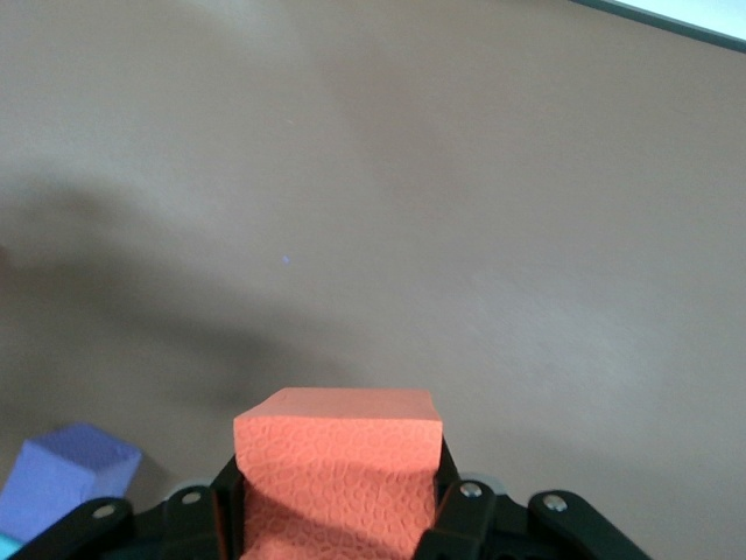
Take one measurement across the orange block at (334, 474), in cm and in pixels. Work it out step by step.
True size ≈ 5.5 cm
Opposite edges: (244, 474), (434, 474)
Size in the image = 434 − 244 = 190 px
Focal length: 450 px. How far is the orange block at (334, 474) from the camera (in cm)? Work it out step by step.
Depth = focal length × true size ÷ size in the image = 450 × 5.5 ÷ 190 = 13.0 cm
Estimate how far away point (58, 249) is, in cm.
39.2
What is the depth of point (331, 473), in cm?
12.7
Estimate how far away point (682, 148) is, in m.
0.383
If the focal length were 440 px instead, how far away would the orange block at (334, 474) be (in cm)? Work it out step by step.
Depth = focal length × true size ÷ size in the image = 440 × 5.5 ÷ 190 = 12.7 cm
